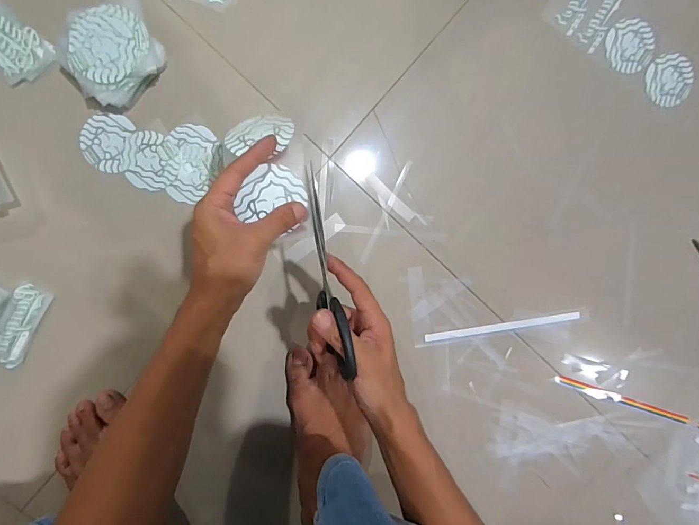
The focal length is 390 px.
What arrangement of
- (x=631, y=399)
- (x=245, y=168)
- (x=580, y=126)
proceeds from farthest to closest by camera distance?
(x=631, y=399) → (x=580, y=126) → (x=245, y=168)

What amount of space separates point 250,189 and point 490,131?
0.331 meters

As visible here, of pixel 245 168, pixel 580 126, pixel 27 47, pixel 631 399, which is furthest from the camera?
pixel 631 399

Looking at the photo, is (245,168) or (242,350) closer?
(245,168)

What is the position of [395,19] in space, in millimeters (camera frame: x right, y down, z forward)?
(54, -293, 483)

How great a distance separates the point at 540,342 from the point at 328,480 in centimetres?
35.7

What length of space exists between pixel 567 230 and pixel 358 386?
1.269 feet

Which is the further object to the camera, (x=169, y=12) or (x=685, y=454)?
(x=685, y=454)

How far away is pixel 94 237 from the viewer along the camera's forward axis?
0.443 meters

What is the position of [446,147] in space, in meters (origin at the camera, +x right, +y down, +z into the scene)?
(0.121, -0.146, 0.514)

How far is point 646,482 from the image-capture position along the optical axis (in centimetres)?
64.8

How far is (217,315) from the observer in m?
0.323

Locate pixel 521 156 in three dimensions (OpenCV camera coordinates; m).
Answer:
(0.221, -0.138, 0.539)

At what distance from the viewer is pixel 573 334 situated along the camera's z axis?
588mm

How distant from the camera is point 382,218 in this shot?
0.512 meters

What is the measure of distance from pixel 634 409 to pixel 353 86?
60.6 centimetres

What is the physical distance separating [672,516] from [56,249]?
966 mm

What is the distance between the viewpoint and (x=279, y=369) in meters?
0.508

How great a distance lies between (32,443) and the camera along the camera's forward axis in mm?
454

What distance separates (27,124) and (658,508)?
1.030 metres

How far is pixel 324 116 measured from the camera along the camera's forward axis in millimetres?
478

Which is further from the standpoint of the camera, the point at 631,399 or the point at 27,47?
the point at 631,399

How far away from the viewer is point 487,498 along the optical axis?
22.94 inches
